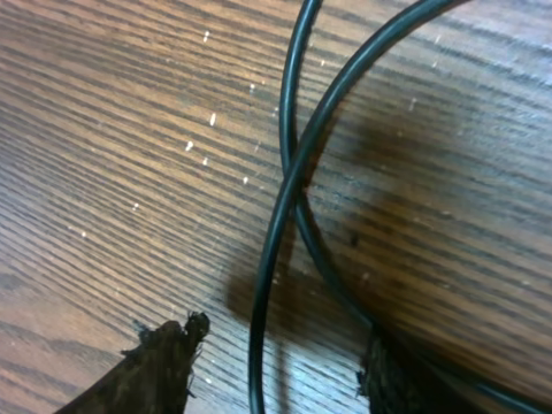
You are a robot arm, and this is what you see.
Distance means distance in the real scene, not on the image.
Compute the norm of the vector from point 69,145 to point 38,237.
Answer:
Roughly 37 mm
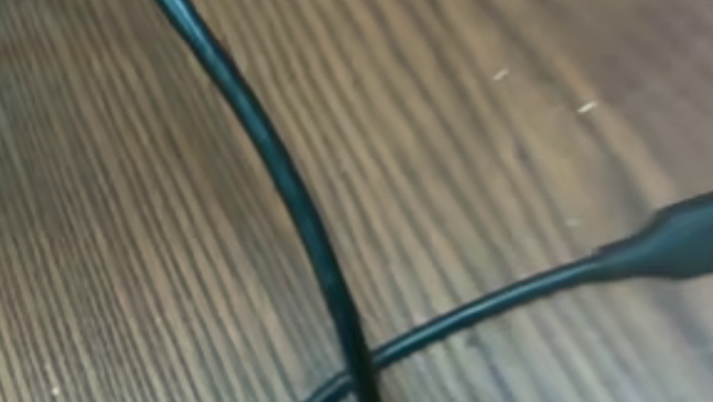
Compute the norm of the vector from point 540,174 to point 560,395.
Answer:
Roughly 46 mm
